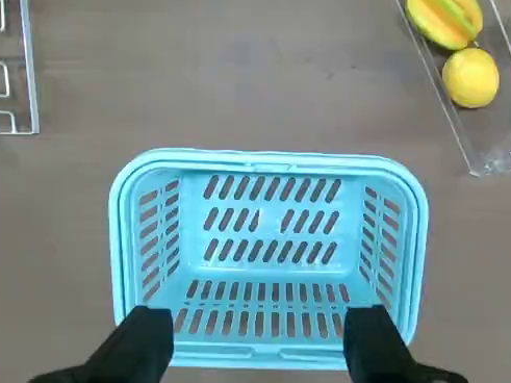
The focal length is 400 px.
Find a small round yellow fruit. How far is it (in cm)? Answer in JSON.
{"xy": [469, 74], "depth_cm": 49.6}
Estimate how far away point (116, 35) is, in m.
0.541
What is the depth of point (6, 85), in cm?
55.1
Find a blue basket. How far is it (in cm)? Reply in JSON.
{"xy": [257, 246], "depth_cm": 59.7}
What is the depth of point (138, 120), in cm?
56.2
